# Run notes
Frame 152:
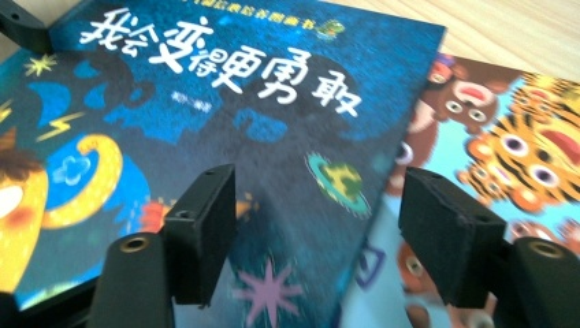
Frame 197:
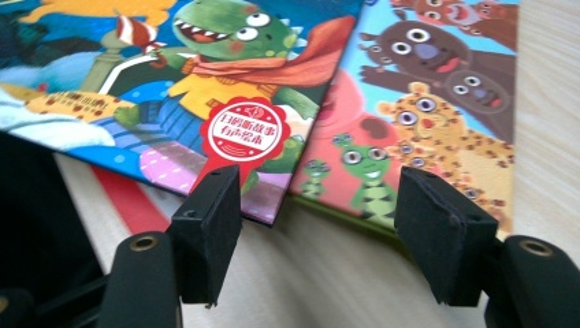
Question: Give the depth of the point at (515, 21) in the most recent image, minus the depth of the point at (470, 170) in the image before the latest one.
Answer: 57 millimeters

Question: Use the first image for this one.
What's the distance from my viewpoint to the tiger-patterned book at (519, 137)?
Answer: approx. 121 millimeters

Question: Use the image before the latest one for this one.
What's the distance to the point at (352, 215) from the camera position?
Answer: approx. 91 millimeters

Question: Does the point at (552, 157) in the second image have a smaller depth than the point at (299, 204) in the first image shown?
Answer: no

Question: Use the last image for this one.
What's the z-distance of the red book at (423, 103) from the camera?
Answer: approx. 140 millimeters

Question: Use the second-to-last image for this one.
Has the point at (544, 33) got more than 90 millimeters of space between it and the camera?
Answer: yes

